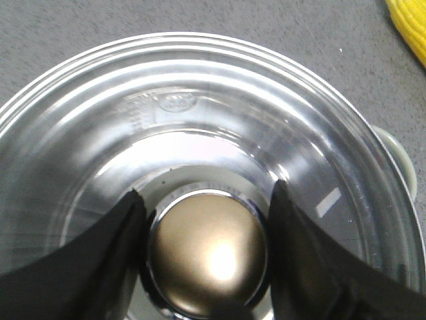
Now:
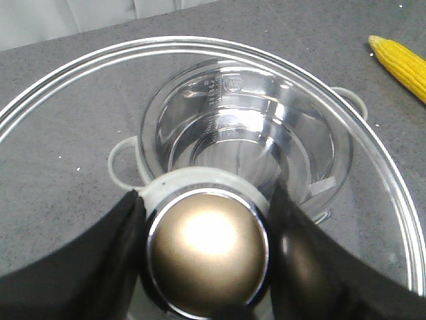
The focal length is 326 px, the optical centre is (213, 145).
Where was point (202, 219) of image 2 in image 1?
moved
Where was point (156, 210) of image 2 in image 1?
moved
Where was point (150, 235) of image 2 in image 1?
moved
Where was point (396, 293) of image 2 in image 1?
on the gripper
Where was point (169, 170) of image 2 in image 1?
out of view
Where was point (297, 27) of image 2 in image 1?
out of view
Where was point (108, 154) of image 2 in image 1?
out of view
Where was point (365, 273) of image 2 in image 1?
on the gripper
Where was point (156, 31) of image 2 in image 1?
out of view
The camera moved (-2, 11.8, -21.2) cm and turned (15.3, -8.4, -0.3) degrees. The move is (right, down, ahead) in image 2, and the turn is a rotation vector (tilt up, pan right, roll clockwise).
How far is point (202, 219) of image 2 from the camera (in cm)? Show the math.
In image 1: it moved, so can't triangulate
Depth by eye ≈ 10.7 cm
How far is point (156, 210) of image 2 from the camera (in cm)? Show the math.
In image 1: it moved, so can't triangulate
Depth by eye ≈ 11.1 cm
